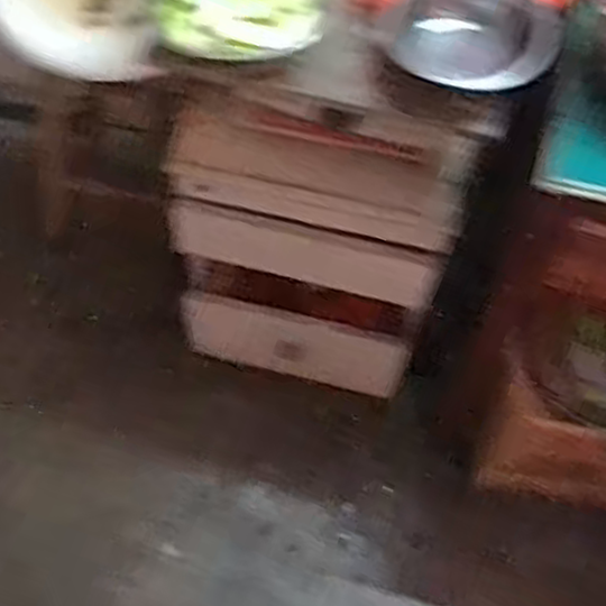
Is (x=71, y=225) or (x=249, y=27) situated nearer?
(x=249, y=27)

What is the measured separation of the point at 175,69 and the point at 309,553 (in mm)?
955

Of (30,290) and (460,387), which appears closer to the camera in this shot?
(460,387)

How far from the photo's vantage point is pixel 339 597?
1465 mm

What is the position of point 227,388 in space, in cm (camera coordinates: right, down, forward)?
(-15.5, 17.5, 164.5)

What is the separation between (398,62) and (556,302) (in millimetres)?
612

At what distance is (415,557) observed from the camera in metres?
1.551

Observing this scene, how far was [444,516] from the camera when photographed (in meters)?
1.537

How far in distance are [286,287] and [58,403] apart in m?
0.579

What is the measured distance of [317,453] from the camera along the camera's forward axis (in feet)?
5.313

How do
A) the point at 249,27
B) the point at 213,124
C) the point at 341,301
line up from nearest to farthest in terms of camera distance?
the point at 249,27, the point at 213,124, the point at 341,301

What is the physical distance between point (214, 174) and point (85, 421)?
2.207ft

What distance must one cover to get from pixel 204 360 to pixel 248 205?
431mm

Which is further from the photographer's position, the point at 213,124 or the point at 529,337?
the point at 529,337

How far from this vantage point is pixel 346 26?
1031 mm

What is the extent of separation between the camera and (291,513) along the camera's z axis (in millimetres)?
1611

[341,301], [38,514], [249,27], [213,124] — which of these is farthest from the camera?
[38,514]

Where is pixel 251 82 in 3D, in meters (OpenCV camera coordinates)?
(-0.070, -0.293, 1.111)

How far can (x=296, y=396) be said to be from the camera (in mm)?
1629

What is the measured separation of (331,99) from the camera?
108.2 centimetres

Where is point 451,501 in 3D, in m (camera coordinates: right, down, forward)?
(0.274, 0.370, 1.535)

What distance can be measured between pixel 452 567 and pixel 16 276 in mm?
1090

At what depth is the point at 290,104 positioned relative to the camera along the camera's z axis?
113.7 cm
